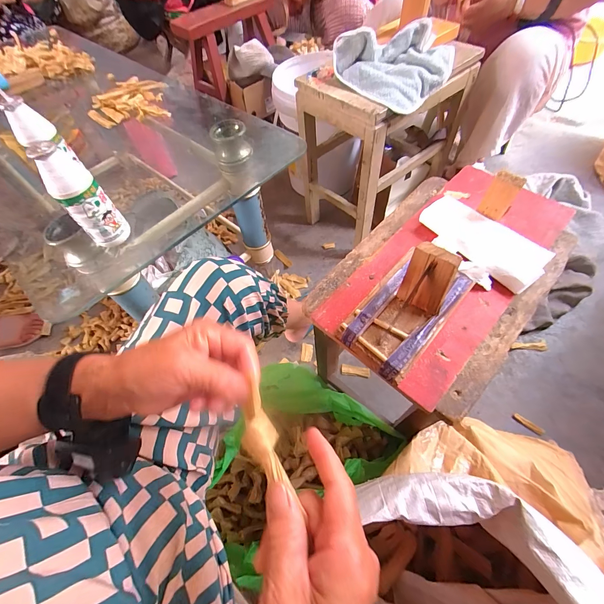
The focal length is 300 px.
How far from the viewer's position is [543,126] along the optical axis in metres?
1.217

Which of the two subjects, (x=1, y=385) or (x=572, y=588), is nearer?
(x=1, y=385)

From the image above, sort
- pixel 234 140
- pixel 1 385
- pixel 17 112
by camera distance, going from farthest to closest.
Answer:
pixel 234 140 → pixel 17 112 → pixel 1 385

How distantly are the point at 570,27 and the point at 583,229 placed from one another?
0.523 meters

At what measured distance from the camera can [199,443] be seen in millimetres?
406

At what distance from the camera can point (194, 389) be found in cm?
22.8

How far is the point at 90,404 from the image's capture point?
0.237 meters

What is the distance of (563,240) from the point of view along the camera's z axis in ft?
1.371

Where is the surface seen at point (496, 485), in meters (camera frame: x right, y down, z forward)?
(0.201, 0.190, 0.310)

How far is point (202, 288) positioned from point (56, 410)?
0.199m

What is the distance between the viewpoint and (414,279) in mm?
326

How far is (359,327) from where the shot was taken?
0.335 metres

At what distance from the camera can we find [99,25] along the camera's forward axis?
176.0cm

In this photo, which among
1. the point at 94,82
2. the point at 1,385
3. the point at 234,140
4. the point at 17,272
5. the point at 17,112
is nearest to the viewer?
the point at 1,385

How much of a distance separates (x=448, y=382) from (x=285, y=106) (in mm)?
894

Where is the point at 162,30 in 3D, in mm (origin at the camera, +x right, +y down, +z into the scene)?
(-652, -1269, 1422)

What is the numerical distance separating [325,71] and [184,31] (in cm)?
63.7

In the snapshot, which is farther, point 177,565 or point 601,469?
point 601,469

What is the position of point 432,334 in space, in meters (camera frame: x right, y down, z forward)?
(0.141, 0.036, 0.327)

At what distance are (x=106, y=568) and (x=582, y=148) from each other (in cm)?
160.6

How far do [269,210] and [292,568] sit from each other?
1.075 meters

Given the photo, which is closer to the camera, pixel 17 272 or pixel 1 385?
pixel 1 385

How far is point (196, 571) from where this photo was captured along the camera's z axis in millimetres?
269
